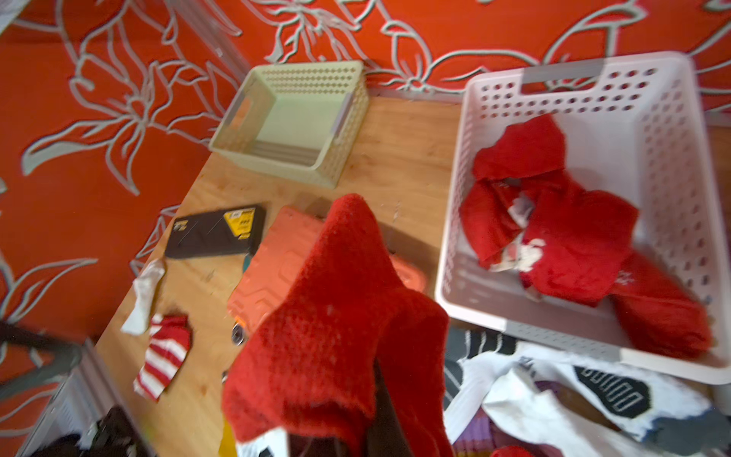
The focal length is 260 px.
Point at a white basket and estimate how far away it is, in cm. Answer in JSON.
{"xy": [633, 127], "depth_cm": 32.5}
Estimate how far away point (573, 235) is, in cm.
26.0
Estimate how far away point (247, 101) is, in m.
0.581
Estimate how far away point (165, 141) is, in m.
0.628
